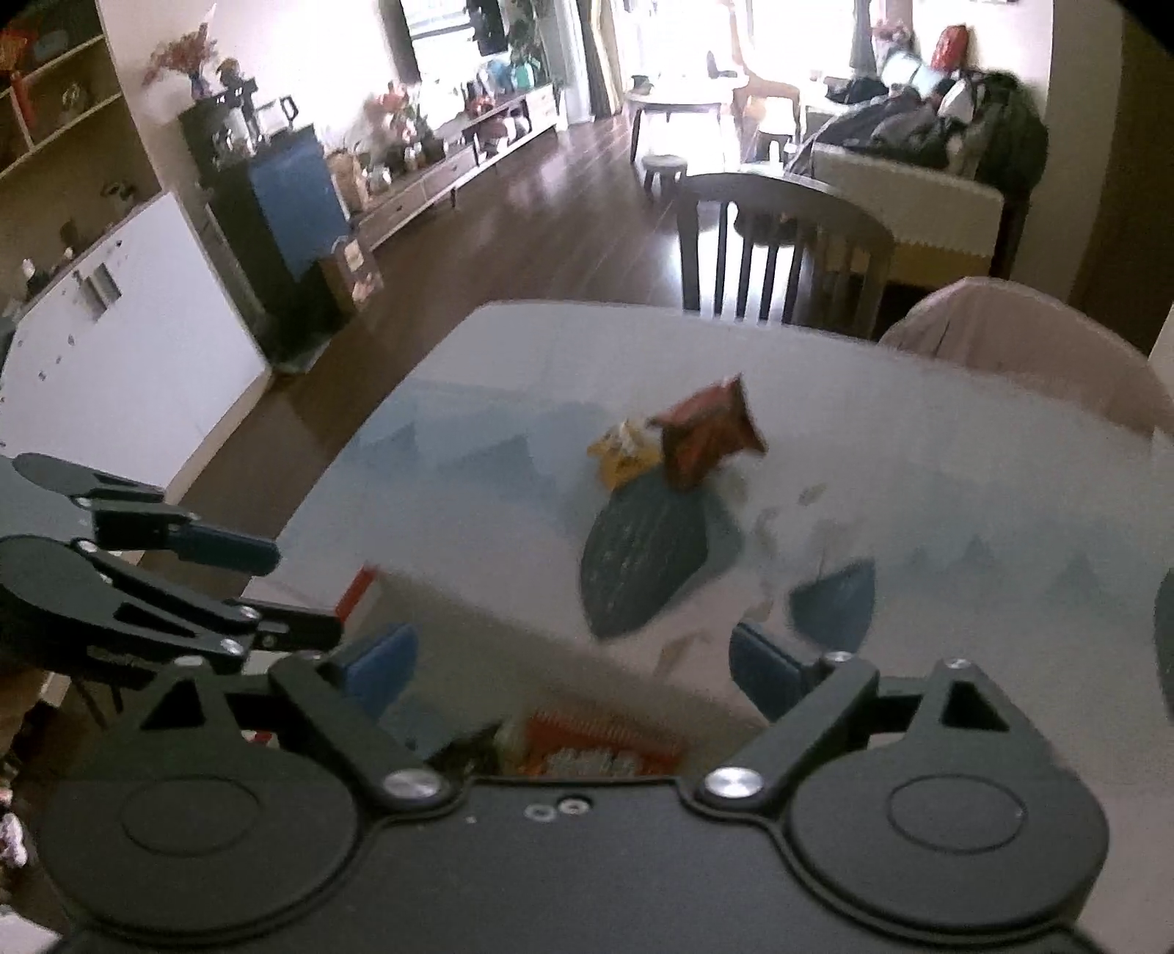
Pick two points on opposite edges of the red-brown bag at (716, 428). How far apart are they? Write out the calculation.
Physical size ≈ 8.5 cm
Opposite edges: (661, 454), (750, 413)
Size in pixels = √((750 - 661)² + (454 - 413)²) = 98 px
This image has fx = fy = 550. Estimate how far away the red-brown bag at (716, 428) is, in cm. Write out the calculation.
Depth = focal length × physical size / size in pixels = 550 × 8.5 / 98 = 47.7 cm
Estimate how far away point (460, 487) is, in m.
0.502
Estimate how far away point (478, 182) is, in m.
3.047
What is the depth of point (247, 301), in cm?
175.3
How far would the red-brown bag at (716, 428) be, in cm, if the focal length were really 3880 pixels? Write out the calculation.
Depth = focal length × physical size / size in pixels = 3880 × 8.5 / 98 = 336.5 cm
